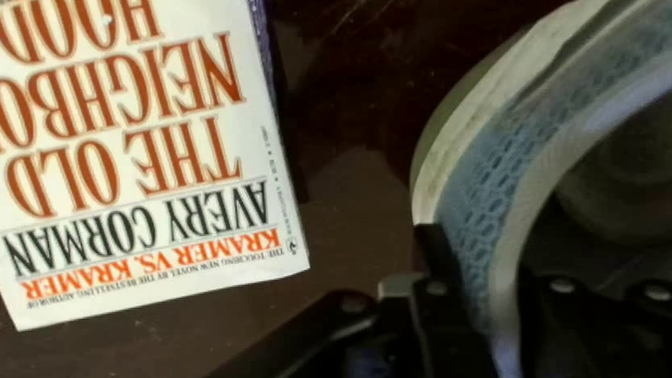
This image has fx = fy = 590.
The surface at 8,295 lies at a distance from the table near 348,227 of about 13.0 centimeters.
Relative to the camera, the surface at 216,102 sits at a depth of 19.0 centimeters.
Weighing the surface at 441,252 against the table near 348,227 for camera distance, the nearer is the surface at 441,252.
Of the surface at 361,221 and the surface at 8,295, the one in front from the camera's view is the surface at 8,295.
